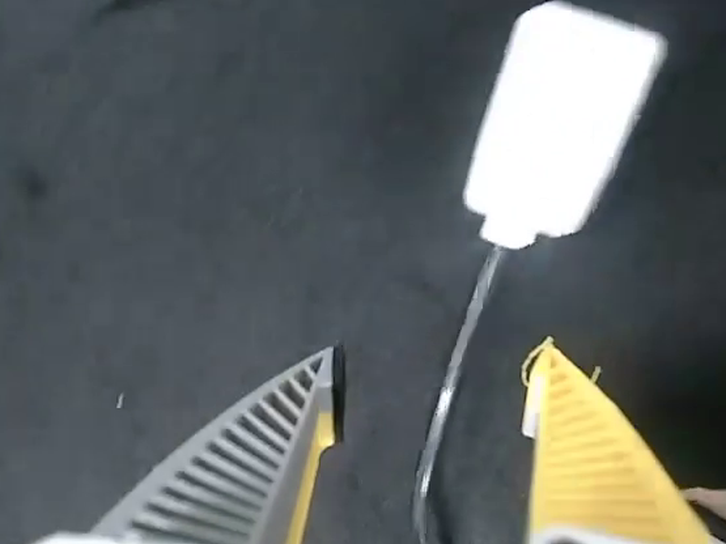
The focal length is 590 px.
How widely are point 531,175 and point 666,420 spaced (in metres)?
0.089

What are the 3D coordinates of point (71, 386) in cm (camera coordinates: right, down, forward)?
(-10.1, 3.9, 20.7)

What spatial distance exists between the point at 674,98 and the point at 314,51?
0.315 feet

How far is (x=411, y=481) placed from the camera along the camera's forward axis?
0.643 feet

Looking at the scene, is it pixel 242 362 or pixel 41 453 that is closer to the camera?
pixel 242 362

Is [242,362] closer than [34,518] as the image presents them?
Yes

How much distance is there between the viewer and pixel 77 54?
0.175 metres

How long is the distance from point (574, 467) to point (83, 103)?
6.51 inches

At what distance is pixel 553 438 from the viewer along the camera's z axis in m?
0.098

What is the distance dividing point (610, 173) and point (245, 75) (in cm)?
10.5

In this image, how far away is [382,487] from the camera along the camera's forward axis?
19.8 cm

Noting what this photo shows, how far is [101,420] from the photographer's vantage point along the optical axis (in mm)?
209

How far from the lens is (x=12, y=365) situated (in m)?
0.208

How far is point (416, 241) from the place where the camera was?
17.5cm

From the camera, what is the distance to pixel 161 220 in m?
0.185

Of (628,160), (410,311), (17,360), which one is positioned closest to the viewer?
(628,160)

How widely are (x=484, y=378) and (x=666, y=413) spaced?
5.4 centimetres

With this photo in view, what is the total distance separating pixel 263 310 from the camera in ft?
0.618

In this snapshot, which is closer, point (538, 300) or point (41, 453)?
point (538, 300)

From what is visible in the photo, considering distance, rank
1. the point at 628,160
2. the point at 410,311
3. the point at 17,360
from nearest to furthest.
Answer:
the point at 628,160 < the point at 410,311 < the point at 17,360

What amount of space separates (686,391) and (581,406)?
0.298 feet

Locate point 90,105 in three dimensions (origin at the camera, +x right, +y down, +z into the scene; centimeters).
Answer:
(-8.1, -4.9, 17.8)

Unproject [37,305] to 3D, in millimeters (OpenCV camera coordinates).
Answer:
(-108, 11, 200)
